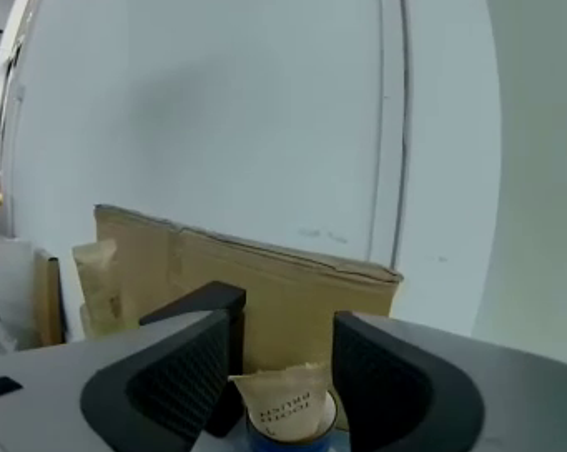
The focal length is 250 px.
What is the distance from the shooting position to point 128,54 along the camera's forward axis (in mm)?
397

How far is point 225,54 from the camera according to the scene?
316 millimetres

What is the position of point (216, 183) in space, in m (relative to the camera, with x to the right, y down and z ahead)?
(-0.096, -0.060, 0.350)

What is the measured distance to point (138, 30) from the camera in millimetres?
379

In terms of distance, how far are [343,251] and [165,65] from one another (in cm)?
42.4

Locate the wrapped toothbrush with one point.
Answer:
[285, 399]

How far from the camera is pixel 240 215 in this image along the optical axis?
13.45 inches

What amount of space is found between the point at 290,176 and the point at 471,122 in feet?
0.693

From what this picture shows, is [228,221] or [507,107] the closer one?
[507,107]

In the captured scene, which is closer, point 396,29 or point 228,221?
point 396,29

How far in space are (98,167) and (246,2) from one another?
450mm

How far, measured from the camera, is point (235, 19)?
0.987 feet

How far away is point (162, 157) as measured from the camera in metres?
0.387

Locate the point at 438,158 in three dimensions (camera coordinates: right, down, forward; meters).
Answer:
(0.152, -0.062, 0.217)

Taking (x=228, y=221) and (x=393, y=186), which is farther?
(x=228, y=221)

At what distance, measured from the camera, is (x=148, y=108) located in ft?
1.273

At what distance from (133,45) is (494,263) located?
2.282 ft

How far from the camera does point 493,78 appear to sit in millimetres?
180
